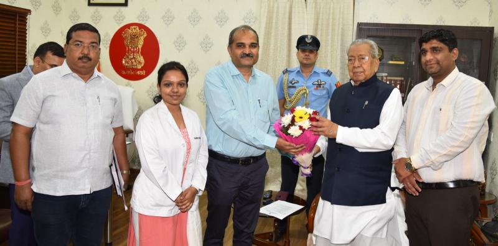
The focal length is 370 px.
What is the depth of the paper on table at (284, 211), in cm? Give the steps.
Opposite edges: (259, 211), (304, 206)
Actual size ≈ 37.6 cm
Size in the image = √((304 − 259)² + (211 − 206)²) = 45 px
Distance = focal length × actual size / size in the image = 370 × 37.6 / 45 = 309.2 cm
